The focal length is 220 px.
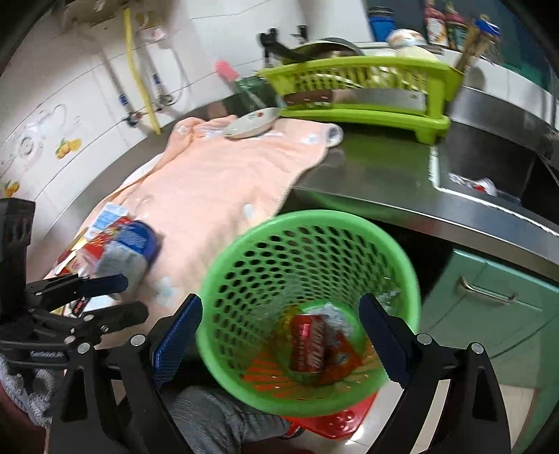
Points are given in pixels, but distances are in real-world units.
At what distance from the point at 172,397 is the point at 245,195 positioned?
1.257ft

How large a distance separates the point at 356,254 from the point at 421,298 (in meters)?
0.192

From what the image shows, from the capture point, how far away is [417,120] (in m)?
0.292

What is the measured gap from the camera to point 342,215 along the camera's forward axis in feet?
0.979

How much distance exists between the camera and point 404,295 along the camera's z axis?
20.4cm

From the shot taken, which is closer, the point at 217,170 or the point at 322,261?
the point at 322,261

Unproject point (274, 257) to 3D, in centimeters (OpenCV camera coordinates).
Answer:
(-0.7, 3.3, 35.9)

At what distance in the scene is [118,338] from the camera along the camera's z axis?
0.204 metres

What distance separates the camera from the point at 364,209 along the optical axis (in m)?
0.280

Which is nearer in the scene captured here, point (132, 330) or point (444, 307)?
point (132, 330)

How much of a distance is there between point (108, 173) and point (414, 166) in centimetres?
80.9

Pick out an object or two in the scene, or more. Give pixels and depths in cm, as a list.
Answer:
- red can [309,346]: 33.3 cm
- towel [217,175]: 41.4 cm

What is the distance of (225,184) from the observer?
375 millimetres

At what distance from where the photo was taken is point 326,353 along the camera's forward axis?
0.340 m

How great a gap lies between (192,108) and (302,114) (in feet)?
1.755

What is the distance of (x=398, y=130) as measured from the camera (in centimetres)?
39.7

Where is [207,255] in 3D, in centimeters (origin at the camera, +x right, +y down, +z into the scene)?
(-10.3, 2.6, 29.8)

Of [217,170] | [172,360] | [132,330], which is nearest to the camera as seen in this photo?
[172,360]
